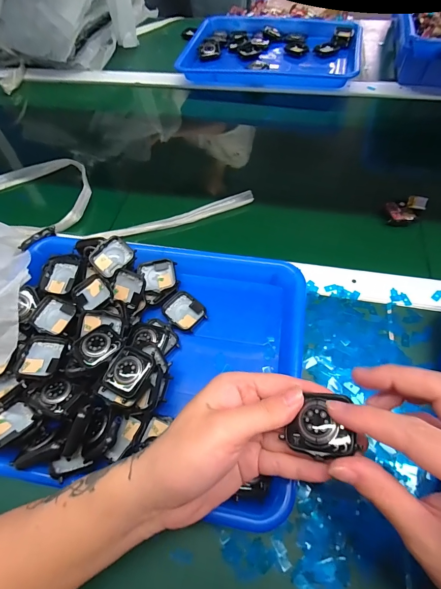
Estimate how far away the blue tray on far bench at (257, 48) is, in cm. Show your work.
Opposite edges: (181, 52), (361, 60)
Real size ≈ 36.1 cm
Apparent size = √((361 - 181)² + (60 - 52)²) = 180 px
Focal length ≈ 320 px
Depth = focal length × real size / apparent size = 320 × 36.1 / 180 = 64.2 cm
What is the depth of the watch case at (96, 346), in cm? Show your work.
Opposite edges: (75, 359), (118, 335)
Real size ≈ 4.7 cm
Apparent size = √((118 - 75)² + (359 - 335)²) = 49 px
Depth = focal length × real size / apparent size = 320 × 4.7 / 49 = 30.7 cm
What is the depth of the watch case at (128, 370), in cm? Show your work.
Opposite edges: (140, 351), (115, 393)
Real size ≈ 4.4 cm
Apparent size = √((140 - 115)² + (393 - 351)²) = 49 px
Depth = focal length × real size / apparent size = 320 × 4.4 / 49 = 28.7 cm
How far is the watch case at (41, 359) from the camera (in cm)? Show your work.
Opposite edges: (17, 376), (65, 339)
Real size ≈ 5.8 cm
Apparent size = √((65 - 17)² + (376 - 339)²) = 61 px
Depth = focal length × real size / apparent size = 320 × 5.8 / 61 = 30.4 cm
